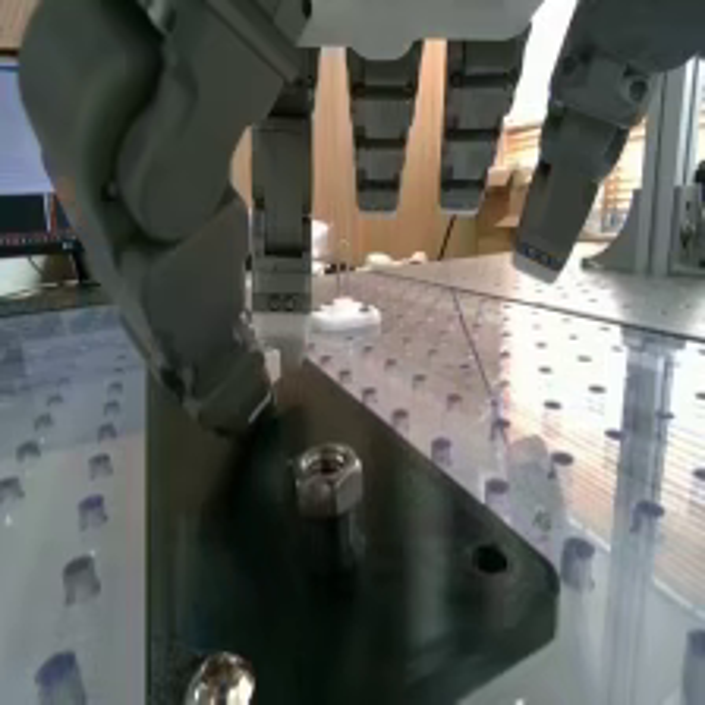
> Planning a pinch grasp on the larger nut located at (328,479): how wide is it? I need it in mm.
It's about 12 mm across.
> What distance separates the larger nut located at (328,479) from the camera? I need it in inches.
I'd say 3.1 in.
